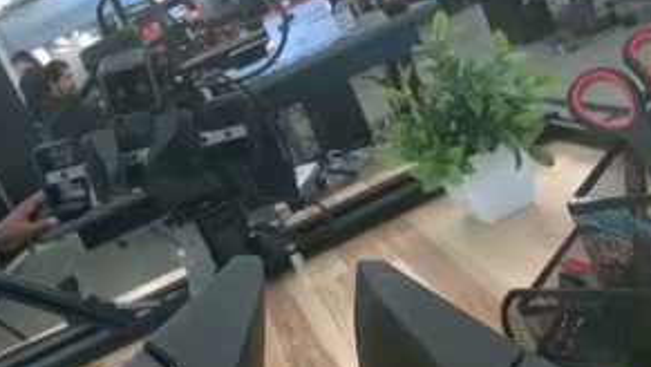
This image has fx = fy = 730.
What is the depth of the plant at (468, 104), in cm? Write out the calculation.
True size ≈ 13.7 cm
Opposite edges: (387, 94), (544, 115)
Size in pixels = sqrt((544 - 387)^2 + (115 - 94)^2) = 158 px
Depth = focal length * true size / size in pixels = 730 * 13.7 / 158 = 63.3 cm
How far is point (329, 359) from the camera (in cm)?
55.5
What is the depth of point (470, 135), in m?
0.616
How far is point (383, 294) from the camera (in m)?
0.093
